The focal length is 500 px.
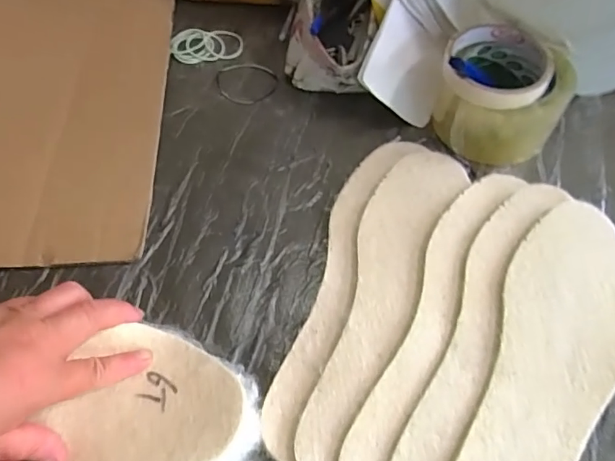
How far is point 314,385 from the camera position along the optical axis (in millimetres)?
334

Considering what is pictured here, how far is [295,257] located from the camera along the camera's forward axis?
15.72 inches

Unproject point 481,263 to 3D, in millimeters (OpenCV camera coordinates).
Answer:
(129, 25, 369)

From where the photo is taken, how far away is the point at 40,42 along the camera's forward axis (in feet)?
1.76

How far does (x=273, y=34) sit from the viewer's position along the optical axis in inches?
21.31

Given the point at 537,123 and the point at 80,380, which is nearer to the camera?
the point at 80,380

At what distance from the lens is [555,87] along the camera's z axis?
15.64 inches

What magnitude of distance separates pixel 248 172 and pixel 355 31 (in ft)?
0.58

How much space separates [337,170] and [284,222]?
0.229 feet

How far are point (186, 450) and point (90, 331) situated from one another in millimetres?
94

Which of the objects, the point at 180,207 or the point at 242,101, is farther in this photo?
the point at 242,101

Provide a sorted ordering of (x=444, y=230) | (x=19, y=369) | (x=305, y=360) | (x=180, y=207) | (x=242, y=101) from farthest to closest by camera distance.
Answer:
(x=242, y=101) > (x=180, y=207) > (x=444, y=230) > (x=305, y=360) > (x=19, y=369)

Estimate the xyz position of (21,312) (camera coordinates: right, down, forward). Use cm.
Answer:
(-17.0, 4.9, 29.5)

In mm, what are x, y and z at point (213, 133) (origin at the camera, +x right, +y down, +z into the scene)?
(-88, -91, 466)

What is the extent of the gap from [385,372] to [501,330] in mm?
87

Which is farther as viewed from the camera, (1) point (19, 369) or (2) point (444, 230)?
(2) point (444, 230)

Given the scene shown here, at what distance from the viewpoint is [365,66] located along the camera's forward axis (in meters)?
0.43

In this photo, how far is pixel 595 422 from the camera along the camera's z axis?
32.1cm

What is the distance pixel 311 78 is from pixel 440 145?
0.14 meters

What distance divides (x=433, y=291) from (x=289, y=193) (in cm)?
15.1

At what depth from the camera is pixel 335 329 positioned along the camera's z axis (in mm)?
358

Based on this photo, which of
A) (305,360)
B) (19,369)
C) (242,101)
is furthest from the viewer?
(242,101)

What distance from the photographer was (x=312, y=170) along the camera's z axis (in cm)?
44.6
